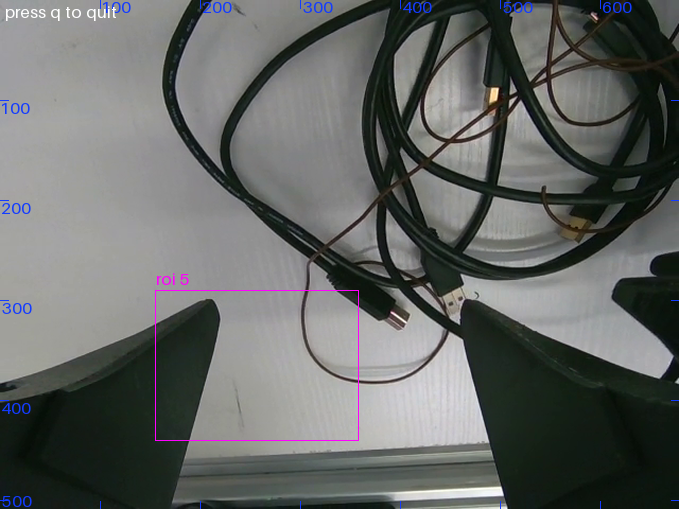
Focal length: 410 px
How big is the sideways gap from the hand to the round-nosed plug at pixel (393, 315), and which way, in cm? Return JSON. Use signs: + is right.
{"right_cm": 3.9}

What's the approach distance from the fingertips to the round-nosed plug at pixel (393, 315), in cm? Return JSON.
{"estimate_cm": 5.0}

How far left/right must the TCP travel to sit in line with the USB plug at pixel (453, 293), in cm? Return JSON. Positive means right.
{"right_cm": 7.3}

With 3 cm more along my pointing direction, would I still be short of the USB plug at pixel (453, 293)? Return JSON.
{"estimate": true}

